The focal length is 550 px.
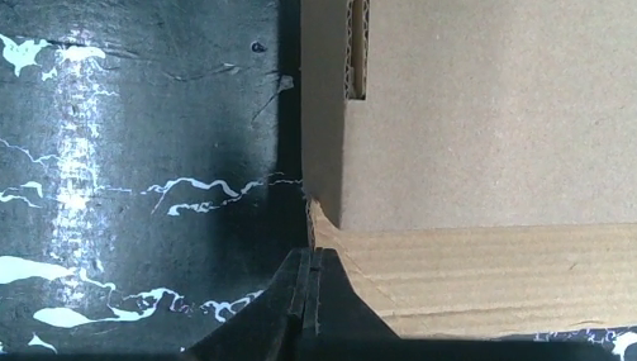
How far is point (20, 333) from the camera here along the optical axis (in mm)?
169

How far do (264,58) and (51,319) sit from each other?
0.103m

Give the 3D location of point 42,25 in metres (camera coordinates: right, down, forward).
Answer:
(-0.076, -0.043, 0.155)

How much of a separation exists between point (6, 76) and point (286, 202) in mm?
87

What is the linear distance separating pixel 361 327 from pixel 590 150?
82 millimetres

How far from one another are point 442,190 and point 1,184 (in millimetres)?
125

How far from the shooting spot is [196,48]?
0.164 m

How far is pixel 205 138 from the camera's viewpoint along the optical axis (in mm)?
169

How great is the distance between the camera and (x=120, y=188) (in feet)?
0.548

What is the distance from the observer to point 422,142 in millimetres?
125

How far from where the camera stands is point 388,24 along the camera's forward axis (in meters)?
0.119

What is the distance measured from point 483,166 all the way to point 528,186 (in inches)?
0.54

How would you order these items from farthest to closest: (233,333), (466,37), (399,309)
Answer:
(399,309)
(466,37)
(233,333)

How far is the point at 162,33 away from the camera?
0.161 m

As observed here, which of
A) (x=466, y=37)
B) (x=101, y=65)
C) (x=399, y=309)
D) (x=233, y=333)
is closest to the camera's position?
(x=233, y=333)

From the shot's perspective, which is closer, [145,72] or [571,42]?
[571,42]

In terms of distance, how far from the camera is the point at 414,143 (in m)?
0.125

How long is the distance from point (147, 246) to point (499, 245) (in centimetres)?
11.4

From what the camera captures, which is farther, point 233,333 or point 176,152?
point 176,152

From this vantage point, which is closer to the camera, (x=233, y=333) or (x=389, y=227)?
(x=233, y=333)

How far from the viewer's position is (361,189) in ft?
0.411

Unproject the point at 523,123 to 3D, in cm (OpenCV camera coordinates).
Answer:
(4.9, -1.3, 12.9)

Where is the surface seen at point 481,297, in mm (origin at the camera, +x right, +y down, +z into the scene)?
(56, 40, 185)
